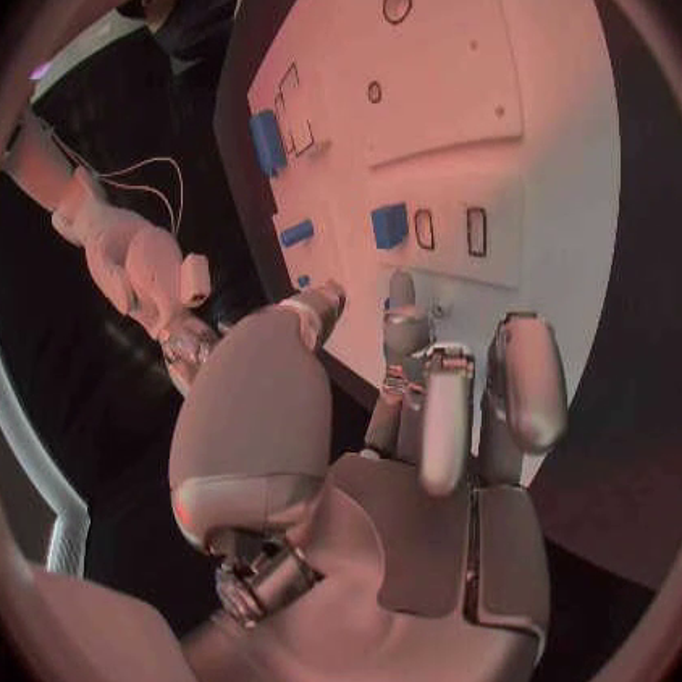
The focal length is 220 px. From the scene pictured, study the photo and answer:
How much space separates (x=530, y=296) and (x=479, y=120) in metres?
0.085

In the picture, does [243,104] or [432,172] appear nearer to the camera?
[432,172]

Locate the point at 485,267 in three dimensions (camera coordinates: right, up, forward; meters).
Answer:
(0.086, 0.035, 0.110)

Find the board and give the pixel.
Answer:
(530, 154)

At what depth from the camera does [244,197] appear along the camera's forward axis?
41.4cm

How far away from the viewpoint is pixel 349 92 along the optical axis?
0.123 meters

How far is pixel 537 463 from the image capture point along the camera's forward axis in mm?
133

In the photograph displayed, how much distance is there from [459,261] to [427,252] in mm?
25

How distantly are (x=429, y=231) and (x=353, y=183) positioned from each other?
0.079 metres

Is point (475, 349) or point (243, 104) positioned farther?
point (243, 104)

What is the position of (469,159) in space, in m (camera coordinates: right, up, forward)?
(0.070, 0.081, 0.092)

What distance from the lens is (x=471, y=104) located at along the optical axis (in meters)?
0.072

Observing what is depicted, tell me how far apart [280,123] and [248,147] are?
0.160 meters

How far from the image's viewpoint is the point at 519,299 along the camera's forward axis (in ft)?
0.343

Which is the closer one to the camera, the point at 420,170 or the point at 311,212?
the point at 420,170

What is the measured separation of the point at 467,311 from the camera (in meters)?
0.140

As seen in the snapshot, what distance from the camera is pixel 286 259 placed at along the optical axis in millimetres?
335

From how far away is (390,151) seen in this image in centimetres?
12.3
